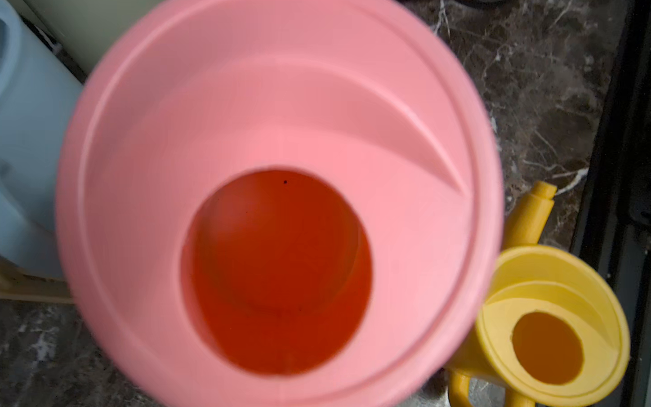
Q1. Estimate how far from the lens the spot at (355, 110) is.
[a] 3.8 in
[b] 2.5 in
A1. [b]

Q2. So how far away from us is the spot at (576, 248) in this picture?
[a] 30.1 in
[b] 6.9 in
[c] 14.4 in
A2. [c]

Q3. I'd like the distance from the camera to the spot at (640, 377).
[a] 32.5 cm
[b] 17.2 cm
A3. [a]

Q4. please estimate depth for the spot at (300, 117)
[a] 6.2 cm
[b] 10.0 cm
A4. [a]

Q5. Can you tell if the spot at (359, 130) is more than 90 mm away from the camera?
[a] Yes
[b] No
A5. [b]

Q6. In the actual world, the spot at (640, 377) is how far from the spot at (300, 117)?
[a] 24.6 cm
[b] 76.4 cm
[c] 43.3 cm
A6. [c]

